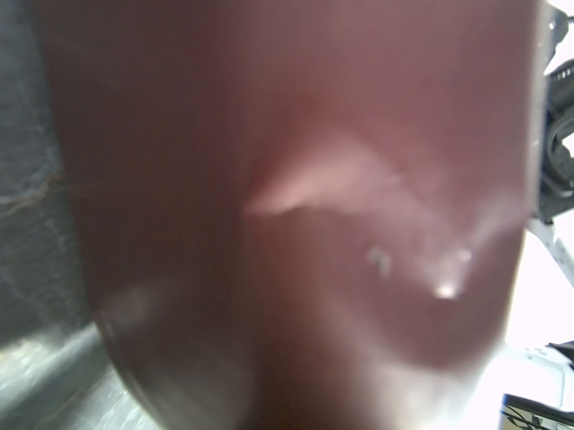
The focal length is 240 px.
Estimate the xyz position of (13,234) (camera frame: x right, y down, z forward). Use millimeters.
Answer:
(-61, 4, 48)

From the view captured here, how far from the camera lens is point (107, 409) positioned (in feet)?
0.244

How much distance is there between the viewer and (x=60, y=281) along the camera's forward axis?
57 mm

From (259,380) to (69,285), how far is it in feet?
0.184

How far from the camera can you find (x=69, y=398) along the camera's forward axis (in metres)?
0.062

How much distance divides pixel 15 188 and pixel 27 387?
0.151ft

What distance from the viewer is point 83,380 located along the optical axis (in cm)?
6.6

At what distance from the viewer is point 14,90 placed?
0.046m

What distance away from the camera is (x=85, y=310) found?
2.54 inches

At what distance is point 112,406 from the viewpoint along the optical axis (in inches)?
3.00

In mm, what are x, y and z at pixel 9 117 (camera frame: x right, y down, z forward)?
(-59, -20, 45)

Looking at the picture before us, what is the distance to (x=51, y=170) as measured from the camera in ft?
0.175

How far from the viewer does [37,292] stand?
0.053m

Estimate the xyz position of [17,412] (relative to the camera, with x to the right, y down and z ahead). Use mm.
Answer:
(-65, 45, 51)

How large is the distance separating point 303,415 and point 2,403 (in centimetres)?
7.0

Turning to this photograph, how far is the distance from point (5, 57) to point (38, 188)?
2.6cm

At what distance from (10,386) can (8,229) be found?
0.115 feet
